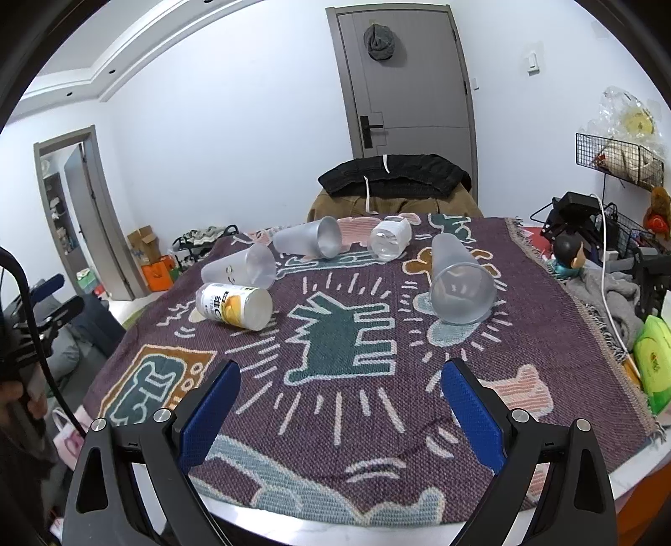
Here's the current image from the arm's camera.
If the photo were cut vertically halfway between the labelled mango drink bottle at pixel (238, 305) and the frosted cup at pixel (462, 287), would the labelled mango drink bottle at pixel (238, 305) be on the right or left piece?
A: right
B: left
Answer:
B
Suppose the image is cut down the middle and the two halves trade places. Would the frosted cup then sit in the right-hand half?
A: yes
B: no
Answer:
B
